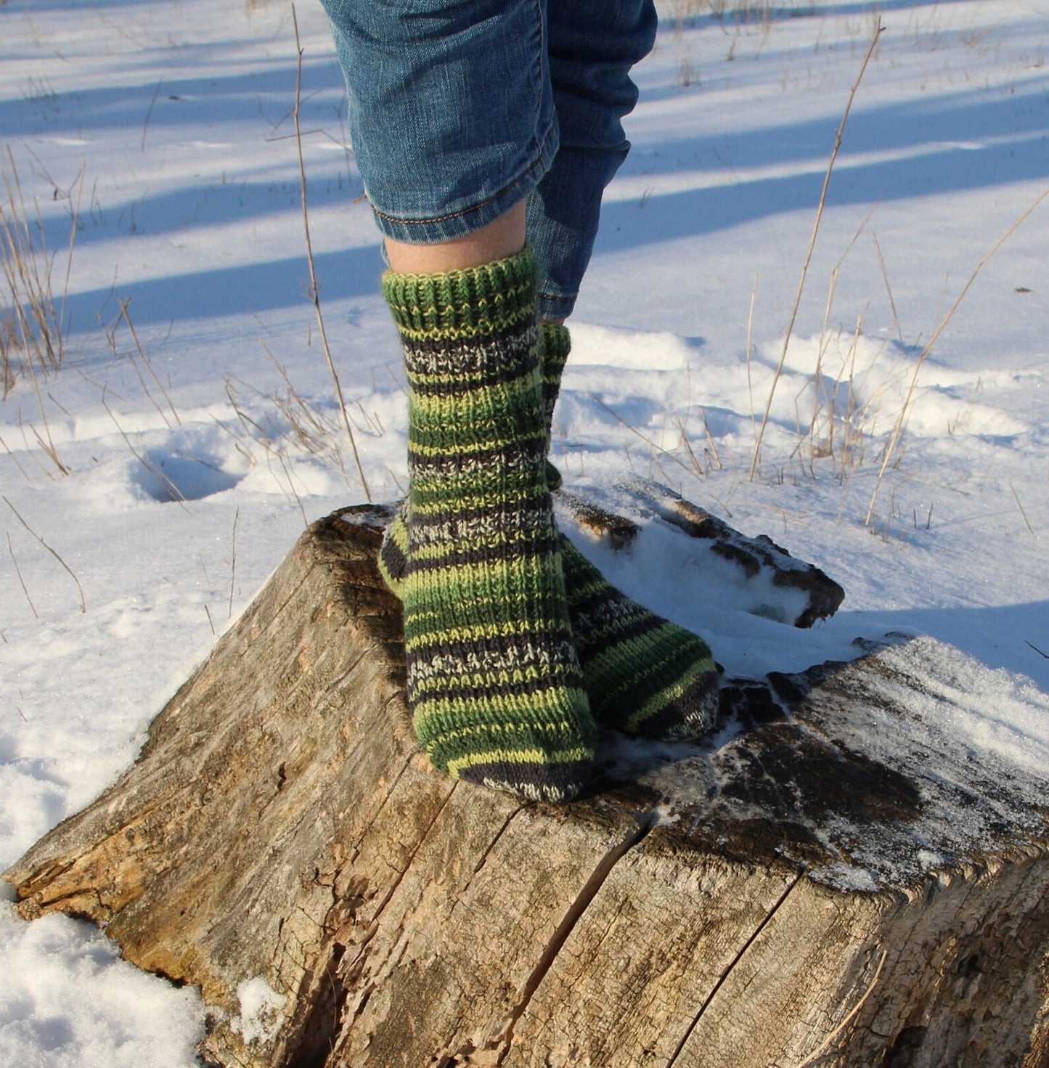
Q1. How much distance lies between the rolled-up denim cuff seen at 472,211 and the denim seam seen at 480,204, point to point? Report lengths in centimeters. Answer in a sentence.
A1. That's roughly 0.6 cm.

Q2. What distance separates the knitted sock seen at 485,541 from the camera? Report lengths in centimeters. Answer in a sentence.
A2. That's 104.5 cm.

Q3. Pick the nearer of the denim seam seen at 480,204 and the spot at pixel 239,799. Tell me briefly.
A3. Going with the denim seam seen at 480,204.

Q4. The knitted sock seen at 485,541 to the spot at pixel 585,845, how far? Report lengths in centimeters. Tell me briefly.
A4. About 20.8 cm.

